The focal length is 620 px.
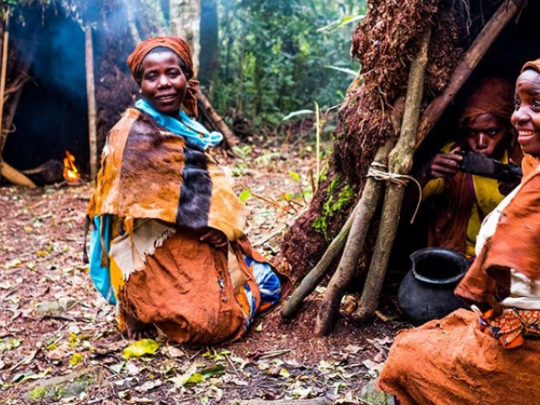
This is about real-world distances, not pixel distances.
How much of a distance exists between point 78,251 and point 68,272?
0.68 m

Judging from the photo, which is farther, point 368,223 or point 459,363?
point 368,223

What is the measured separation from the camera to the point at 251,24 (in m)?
11.6

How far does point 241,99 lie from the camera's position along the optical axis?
37.9 feet

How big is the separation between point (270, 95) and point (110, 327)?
8136 mm

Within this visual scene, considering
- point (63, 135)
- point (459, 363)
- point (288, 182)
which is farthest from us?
point (63, 135)

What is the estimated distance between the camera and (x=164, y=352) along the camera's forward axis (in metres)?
3.83

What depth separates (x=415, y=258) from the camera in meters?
3.74

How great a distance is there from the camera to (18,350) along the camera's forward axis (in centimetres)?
412

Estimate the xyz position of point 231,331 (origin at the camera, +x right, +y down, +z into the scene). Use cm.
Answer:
(-24, 80, 387)

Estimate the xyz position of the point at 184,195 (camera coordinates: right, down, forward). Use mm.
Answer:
(-539, -45, 3891)

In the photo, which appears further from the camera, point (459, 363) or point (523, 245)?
point (459, 363)

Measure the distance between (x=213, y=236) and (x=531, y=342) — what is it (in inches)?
84.8

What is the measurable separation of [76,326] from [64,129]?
6.17 metres

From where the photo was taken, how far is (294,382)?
338 centimetres

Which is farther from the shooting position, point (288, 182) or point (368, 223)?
point (288, 182)

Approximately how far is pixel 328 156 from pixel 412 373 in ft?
7.69

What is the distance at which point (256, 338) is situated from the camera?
3937 mm

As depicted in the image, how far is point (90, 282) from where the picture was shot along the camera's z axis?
215 inches

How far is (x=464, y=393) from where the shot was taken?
7.98ft

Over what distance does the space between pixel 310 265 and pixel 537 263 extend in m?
2.43

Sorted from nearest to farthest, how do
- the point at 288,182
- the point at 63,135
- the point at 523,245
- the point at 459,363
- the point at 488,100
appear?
the point at 523,245 → the point at 459,363 → the point at 488,100 → the point at 288,182 → the point at 63,135

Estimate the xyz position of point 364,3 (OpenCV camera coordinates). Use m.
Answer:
(1.89, -3.99, 12.48)
